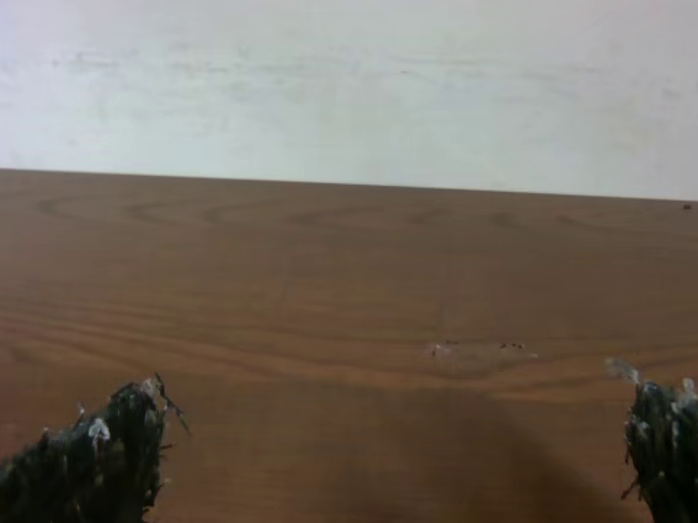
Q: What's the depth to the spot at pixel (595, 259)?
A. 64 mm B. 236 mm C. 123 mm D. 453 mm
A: D.
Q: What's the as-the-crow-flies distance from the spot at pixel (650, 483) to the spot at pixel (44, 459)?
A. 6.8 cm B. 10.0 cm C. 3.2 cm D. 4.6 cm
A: B.
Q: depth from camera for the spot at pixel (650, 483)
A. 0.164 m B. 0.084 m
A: B.
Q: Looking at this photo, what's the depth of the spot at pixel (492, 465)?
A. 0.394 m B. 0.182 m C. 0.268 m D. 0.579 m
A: C.
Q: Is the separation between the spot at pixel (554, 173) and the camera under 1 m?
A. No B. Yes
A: B.
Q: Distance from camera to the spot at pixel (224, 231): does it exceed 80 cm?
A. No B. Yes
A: A.
